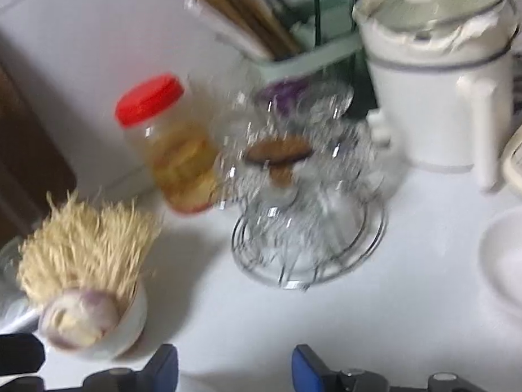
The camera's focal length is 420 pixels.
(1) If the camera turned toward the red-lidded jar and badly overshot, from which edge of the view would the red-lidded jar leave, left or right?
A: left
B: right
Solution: B: right
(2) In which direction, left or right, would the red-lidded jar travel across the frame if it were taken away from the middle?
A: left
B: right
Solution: A: left
